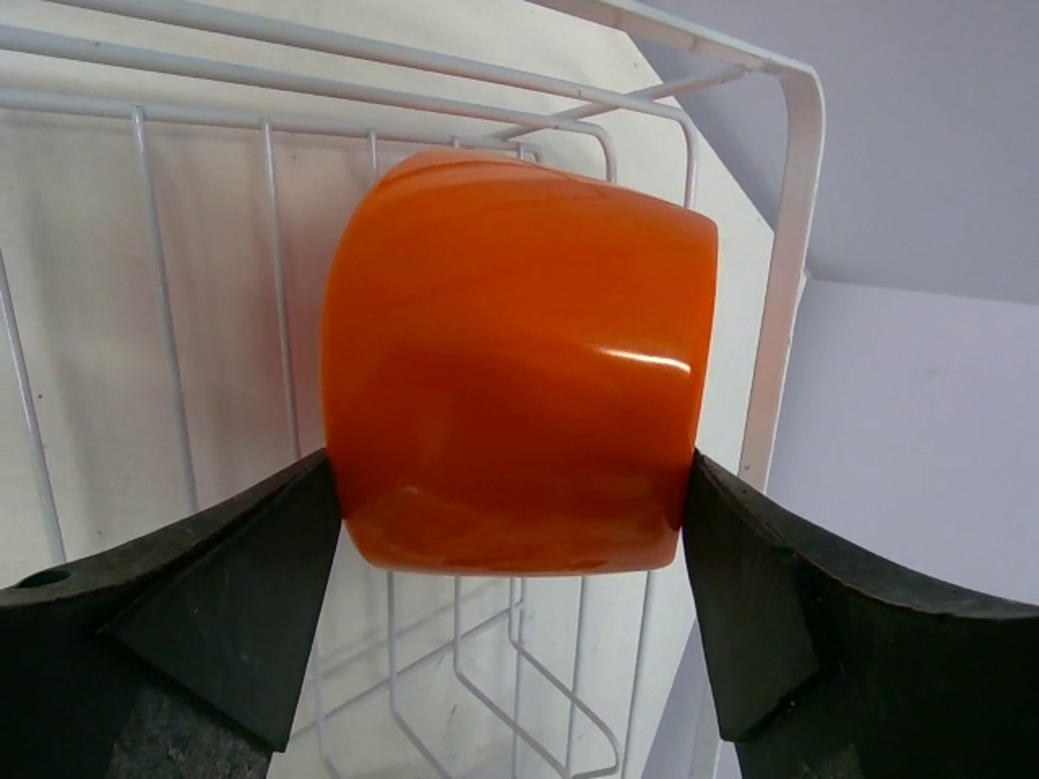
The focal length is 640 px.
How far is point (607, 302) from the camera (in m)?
0.12
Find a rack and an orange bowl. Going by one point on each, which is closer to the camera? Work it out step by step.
Rack: at (499, 125), depth ≈ 23.9 cm
Orange bowl: at (521, 307), depth ≈ 11.8 cm
Compare the depths: 11.8 < 23.9
Answer: orange bowl
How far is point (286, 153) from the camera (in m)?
0.18
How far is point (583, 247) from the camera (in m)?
0.12
